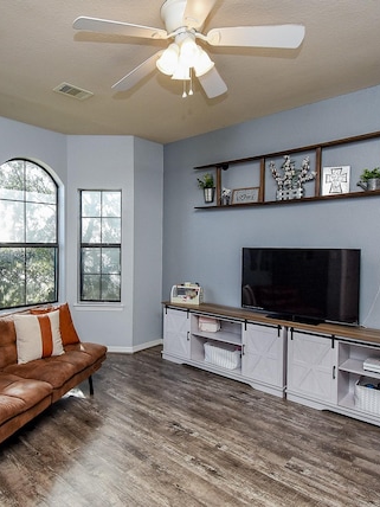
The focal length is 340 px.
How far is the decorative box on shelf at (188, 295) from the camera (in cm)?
439.8
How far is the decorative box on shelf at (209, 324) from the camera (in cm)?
404.7
